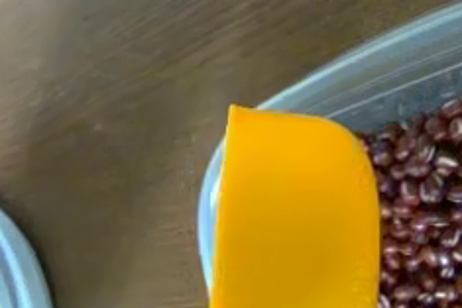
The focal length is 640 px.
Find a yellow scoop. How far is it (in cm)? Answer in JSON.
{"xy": [293, 297], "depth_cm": 11.1}
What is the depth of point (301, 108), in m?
0.168
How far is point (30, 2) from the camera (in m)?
0.382
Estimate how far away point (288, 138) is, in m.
0.124
